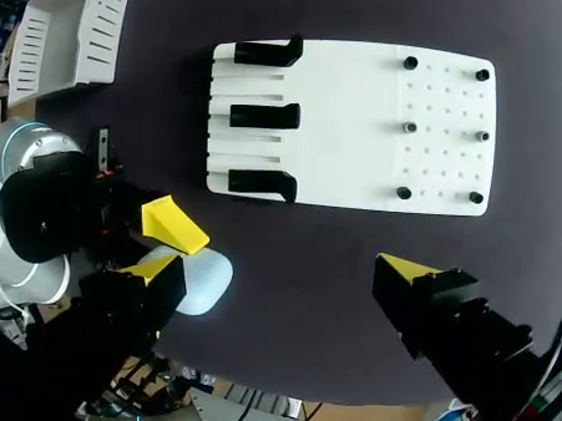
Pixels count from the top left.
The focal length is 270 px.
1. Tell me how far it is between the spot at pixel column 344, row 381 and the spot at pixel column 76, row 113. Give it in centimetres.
Measured point to point, the spot at pixel column 344, row 381 and the spot at pixel column 76, row 113 are 58.7 cm apart.
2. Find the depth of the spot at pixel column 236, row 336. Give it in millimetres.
From the lens, the spot at pixel column 236, row 336 is about 338 mm away.
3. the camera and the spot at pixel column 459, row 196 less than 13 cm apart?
no
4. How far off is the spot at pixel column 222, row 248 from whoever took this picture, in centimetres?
From the lens, the spot at pixel column 222, row 248 is about 30.2 cm away.
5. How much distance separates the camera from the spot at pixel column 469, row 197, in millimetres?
The spot at pixel column 469, row 197 appears at a camera distance of 214 mm.
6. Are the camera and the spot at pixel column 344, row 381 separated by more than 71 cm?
no
